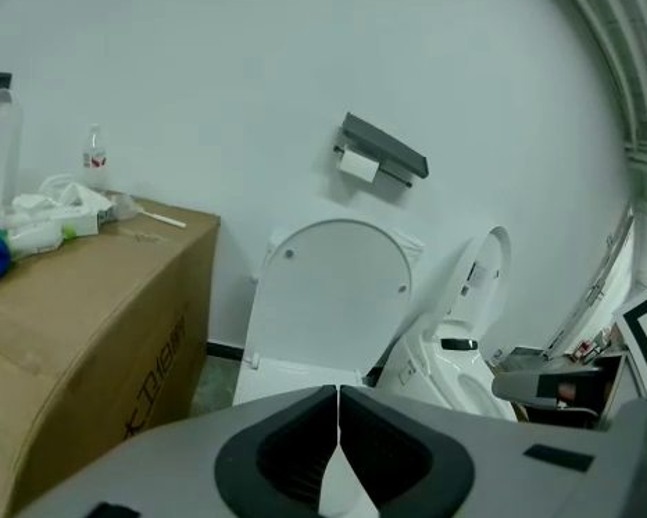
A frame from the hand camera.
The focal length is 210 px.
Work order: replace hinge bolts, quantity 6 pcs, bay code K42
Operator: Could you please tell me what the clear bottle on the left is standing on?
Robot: It is standing on a large brown cardboard box.
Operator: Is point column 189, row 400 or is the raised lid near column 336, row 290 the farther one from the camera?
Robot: Point column 189, row 400, I'd say.
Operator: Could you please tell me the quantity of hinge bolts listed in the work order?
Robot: The work order lists 6 pcs of hinge bolts.
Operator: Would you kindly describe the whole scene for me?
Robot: Two white toilets with raised lids stand against a plain white wall, with a dark grey toilet paper holder mounted above them. On the left, a large cardboard box holds a clear bottle and assorted white items. Dark gripper jaws are visible at the bottom, and there is some clutter on the right.
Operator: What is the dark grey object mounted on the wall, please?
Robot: A toilet paper holder
